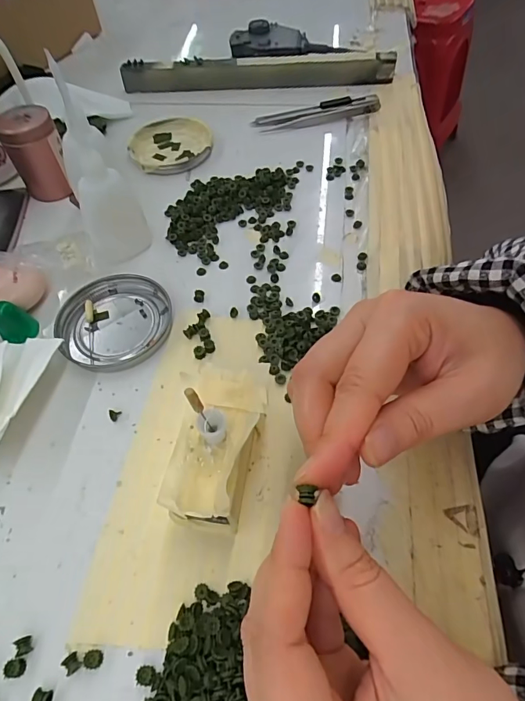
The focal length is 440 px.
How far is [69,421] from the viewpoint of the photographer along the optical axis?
27.0cm

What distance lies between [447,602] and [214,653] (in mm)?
111

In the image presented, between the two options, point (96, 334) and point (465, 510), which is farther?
point (96, 334)

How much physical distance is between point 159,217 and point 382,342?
0.850ft

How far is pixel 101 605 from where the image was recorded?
0.21 metres

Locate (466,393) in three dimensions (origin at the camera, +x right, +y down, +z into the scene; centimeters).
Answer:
(8.1, 1.7, 17.3)

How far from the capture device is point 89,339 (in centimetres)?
30.5

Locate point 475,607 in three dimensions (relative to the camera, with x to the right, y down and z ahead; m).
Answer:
(0.100, 0.121, 0.206)

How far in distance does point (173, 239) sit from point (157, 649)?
0.27 m

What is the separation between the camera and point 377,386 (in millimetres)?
165

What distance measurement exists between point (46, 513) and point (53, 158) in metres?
0.29

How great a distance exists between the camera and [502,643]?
202 mm

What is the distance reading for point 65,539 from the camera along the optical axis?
0.23 m

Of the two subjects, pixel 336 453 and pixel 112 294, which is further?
pixel 112 294

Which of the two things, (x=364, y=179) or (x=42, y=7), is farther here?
(x=42, y=7)

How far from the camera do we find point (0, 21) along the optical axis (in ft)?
1.55

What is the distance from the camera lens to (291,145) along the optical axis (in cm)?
42.0

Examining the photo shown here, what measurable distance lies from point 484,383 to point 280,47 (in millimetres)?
468

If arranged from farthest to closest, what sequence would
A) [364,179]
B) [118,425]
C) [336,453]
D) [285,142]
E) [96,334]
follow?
1. [285,142]
2. [364,179]
3. [96,334]
4. [118,425]
5. [336,453]

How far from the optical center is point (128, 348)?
0.30m

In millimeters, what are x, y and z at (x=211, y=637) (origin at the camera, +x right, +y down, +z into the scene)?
(-23, 129, 196)

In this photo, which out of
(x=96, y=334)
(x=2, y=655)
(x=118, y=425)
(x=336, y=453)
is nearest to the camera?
(x=336, y=453)

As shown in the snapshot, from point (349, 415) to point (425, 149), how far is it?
33.0 centimetres
